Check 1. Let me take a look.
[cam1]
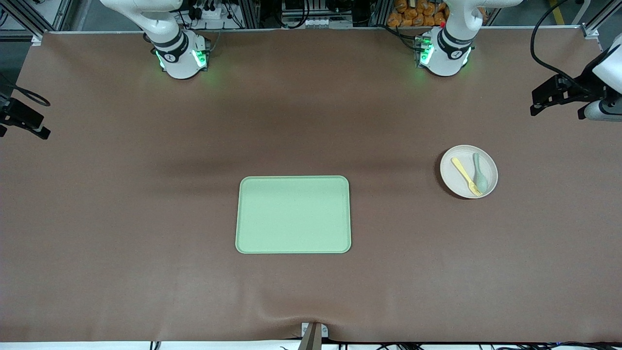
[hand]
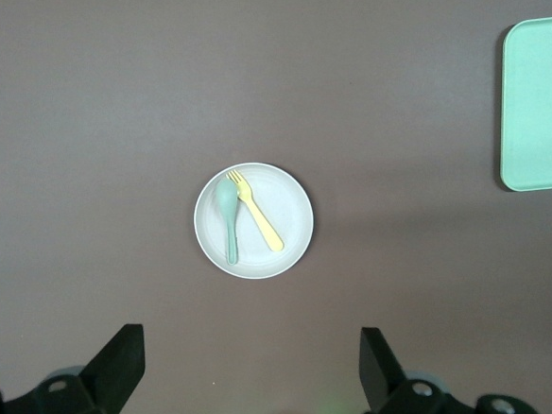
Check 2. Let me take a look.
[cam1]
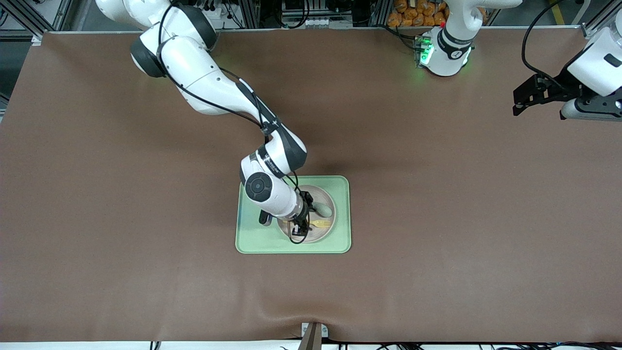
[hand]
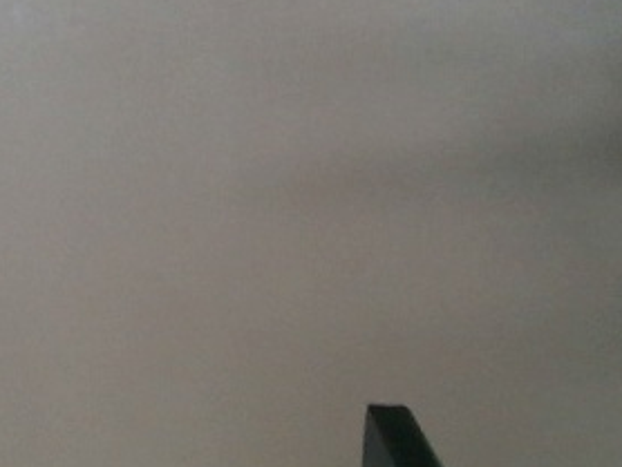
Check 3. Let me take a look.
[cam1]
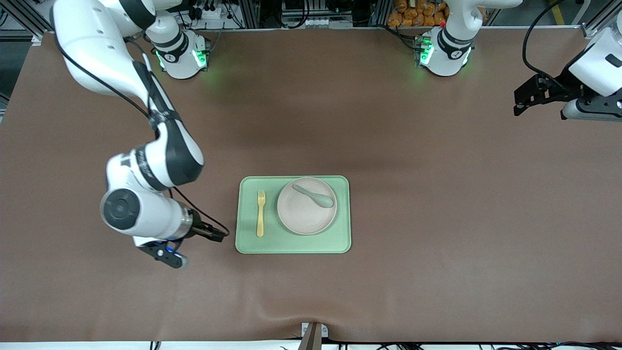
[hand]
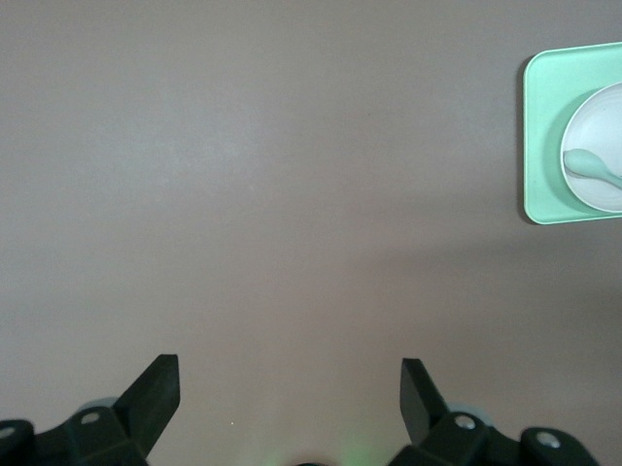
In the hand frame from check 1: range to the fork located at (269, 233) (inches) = 24.8
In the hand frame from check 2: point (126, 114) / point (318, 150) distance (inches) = 5.6
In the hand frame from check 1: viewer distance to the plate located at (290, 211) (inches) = 24.8
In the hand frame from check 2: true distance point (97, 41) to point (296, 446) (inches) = 13.7
